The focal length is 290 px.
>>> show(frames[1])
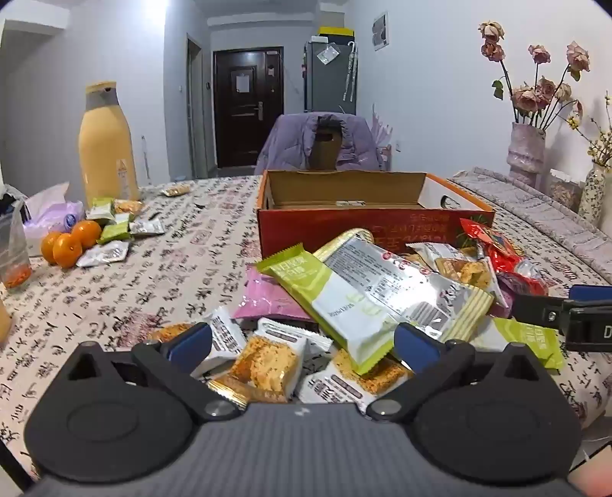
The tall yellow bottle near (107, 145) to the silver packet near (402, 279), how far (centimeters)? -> About 63.0 centimetres
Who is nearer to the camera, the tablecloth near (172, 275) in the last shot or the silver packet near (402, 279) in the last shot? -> The silver packet
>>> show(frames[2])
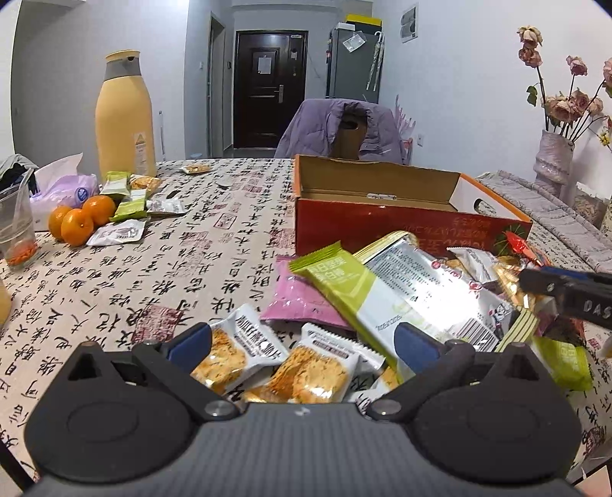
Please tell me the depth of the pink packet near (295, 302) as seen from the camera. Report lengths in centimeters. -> About 22.7 centimetres
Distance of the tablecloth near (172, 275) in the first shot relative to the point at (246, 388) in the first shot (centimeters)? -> About 20.5 centimetres
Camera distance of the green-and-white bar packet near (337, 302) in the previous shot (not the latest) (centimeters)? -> About 22.3 centimetres
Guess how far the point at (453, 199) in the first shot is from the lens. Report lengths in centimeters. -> About 44.2 centimetres
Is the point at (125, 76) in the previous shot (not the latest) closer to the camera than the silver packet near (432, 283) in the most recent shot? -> No
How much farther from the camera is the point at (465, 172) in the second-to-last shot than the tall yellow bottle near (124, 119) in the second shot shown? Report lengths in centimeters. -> 48.0 centimetres
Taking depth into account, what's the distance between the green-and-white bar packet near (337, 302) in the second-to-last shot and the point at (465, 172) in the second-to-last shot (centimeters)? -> About 99.1 centimetres
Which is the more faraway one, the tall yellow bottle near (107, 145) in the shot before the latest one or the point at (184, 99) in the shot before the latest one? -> The point at (184, 99) in the shot before the latest one
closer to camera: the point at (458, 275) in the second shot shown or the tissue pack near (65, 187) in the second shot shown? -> The point at (458, 275) in the second shot shown
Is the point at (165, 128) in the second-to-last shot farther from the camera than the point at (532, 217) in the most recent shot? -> Yes
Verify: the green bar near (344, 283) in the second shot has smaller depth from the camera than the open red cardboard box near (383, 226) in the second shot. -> Yes
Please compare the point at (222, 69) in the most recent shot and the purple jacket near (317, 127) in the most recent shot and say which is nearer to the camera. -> The purple jacket near (317, 127) in the most recent shot
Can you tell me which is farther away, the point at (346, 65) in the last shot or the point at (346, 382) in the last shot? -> The point at (346, 65) in the last shot
